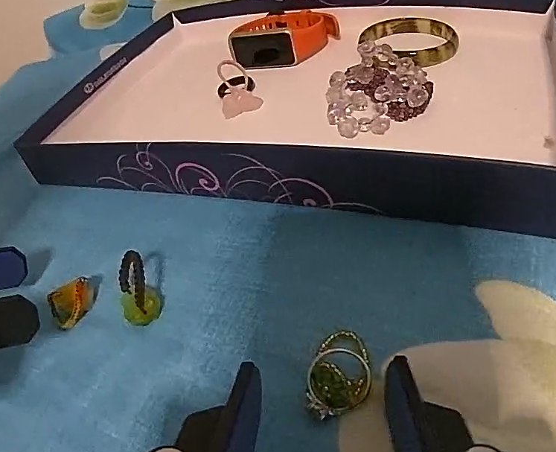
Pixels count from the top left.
Tell me how far into the scene point (185, 97) sits, measured from the camera. [metres] Roughly is fine.
Answer:
0.28
Compare the depth of point (318, 68) and point (467, 246); which is closer to the camera?
Answer:
point (467, 246)
I want to know how far point (542, 374) is from the camera. [metres] Roughly is fine.
Answer:
0.11
Where along the depth axis is point (385, 308), counting from the camera? [metres] Roughly is fine.
Answer:
0.14
Depth estimate for point (414, 240), please. [metres] Roughly is fine.
Answer:
0.16
Depth reading at point (135, 279)? [metres] Roughly is fine.
Answer:
0.16
